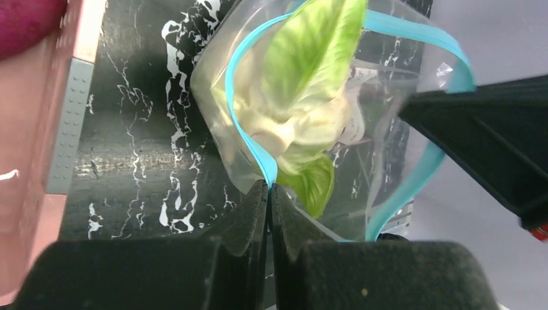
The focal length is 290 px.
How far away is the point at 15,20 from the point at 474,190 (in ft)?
2.400

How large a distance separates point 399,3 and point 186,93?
0.427 meters

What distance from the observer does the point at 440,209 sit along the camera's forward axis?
0.657 meters

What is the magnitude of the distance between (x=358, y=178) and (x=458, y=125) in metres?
0.383

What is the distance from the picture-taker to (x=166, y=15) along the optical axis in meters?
0.267

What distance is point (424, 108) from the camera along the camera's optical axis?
6.41 inches

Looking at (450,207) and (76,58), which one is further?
(450,207)

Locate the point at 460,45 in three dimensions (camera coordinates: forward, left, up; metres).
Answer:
(0.608, -0.392, 0.229)

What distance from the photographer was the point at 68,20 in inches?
7.31

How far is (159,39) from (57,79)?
0.341ft

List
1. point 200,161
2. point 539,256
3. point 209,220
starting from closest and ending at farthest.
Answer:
point 200,161 < point 209,220 < point 539,256

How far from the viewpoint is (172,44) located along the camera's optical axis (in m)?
0.276

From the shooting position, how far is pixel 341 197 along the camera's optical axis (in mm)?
513

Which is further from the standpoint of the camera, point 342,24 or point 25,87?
point 25,87

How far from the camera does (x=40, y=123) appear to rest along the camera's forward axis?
0.217 metres

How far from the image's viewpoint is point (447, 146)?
0.165 meters

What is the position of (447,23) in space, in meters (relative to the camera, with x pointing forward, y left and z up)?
(0.625, -0.374, 0.284)

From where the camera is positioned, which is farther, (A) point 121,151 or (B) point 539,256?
(B) point 539,256

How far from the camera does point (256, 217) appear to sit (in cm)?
9.7

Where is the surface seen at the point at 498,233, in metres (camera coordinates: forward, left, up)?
(0.576, -0.446, -0.156)

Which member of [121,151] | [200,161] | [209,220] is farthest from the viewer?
[209,220]

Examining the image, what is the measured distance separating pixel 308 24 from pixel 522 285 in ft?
2.231

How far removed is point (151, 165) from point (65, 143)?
11.9 cm
